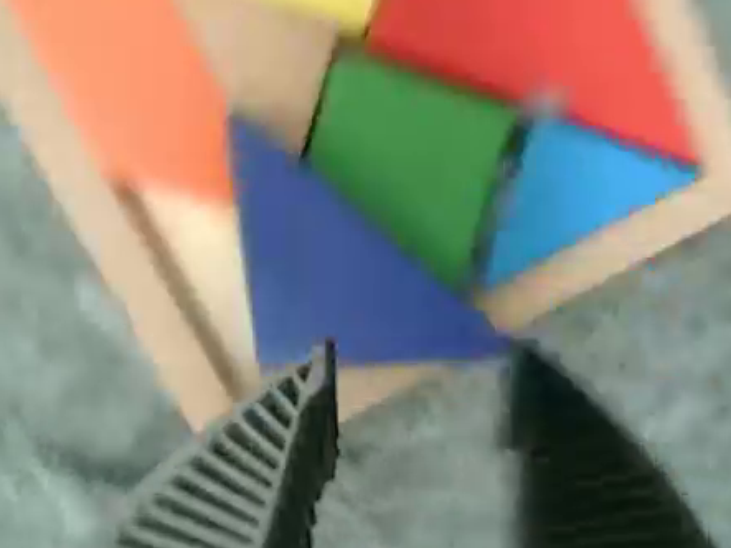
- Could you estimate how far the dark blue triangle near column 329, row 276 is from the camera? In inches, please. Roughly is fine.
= 5
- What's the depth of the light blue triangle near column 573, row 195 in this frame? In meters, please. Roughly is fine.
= 0.14
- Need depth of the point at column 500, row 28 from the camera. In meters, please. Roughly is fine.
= 0.14
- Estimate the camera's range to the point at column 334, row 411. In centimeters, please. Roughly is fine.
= 12
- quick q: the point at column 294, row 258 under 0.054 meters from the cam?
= nope
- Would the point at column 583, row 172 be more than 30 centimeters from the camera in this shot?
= nope
